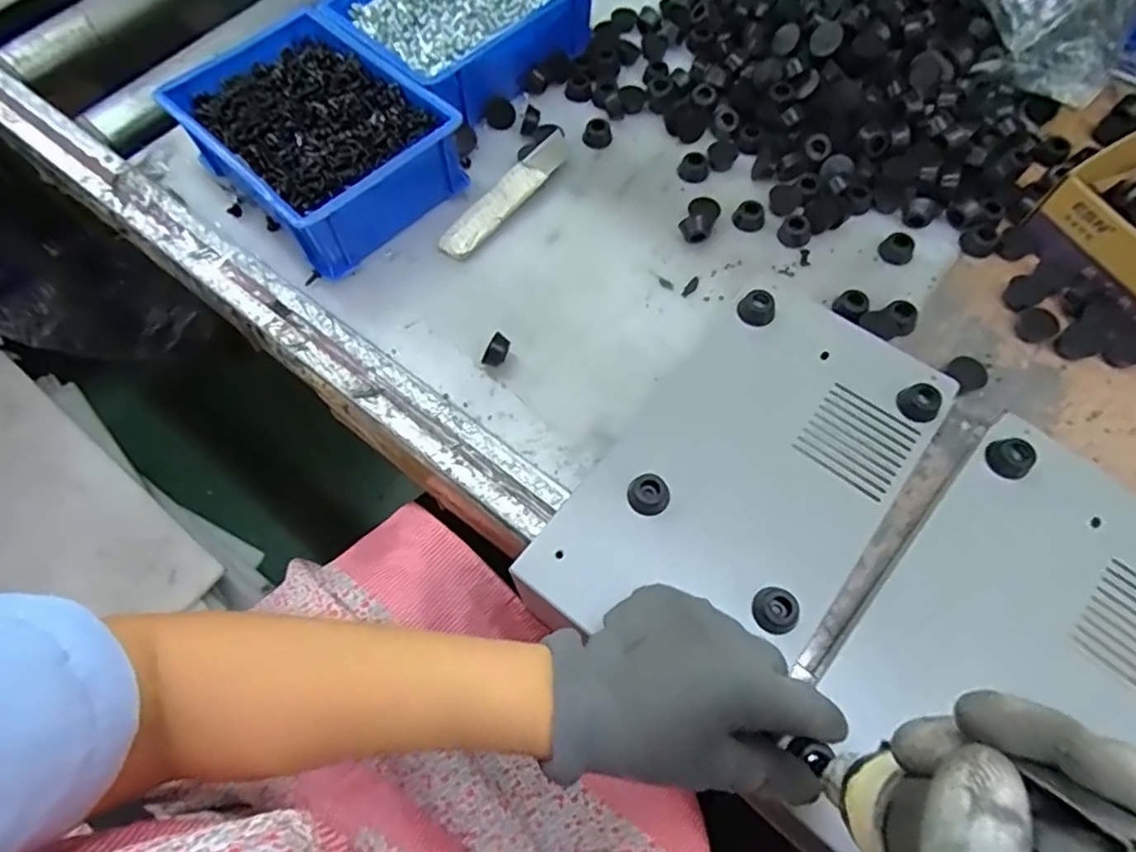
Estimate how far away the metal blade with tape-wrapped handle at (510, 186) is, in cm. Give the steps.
Edges: (446, 254), (564, 137)
Physical size ≈ 13.1 cm
Size in pixels = sqrt((564 - 446)^2 + (254 - 137)^2) = 166 px
Focal length ≈ 630 px
Distance from the camera = focal length * physical size / size in pixels = 630 * 13.1 / 166 = 49.7 cm
